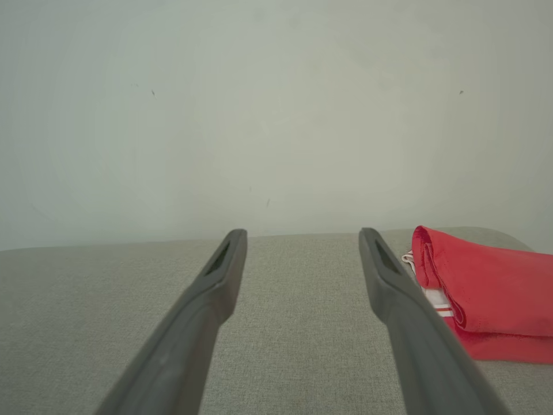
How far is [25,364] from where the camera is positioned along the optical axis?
0.292 metres

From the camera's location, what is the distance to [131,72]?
54.6 cm

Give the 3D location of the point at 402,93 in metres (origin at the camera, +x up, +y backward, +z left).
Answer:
(0.196, -0.471, -0.214)

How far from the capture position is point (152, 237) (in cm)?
68.3

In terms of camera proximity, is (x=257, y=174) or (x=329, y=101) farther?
(x=257, y=174)

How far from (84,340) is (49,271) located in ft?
0.686

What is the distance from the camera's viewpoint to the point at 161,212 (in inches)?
25.66

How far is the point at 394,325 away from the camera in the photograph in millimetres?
69

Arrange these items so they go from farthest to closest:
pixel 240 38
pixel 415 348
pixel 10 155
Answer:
pixel 10 155
pixel 240 38
pixel 415 348

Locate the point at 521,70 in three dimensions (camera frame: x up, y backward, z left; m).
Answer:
(0.227, -0.419, -0.398)

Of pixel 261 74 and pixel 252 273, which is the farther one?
pixel 261 74

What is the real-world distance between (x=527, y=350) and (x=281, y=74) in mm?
501

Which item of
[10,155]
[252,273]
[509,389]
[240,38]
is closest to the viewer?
[509,389]

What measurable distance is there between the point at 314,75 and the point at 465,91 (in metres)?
0.257

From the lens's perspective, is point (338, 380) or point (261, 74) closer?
point (338, 380)

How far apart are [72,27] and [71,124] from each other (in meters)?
0.172

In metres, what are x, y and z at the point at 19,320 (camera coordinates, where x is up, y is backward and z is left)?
(-0.137, -0.357, 0.310)

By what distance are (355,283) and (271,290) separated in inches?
3.97

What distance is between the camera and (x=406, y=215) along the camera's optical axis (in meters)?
0.553

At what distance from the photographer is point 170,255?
451mm

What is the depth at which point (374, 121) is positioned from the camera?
0.497 metres

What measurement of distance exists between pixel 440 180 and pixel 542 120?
0.193 m

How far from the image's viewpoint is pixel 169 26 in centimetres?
50.5
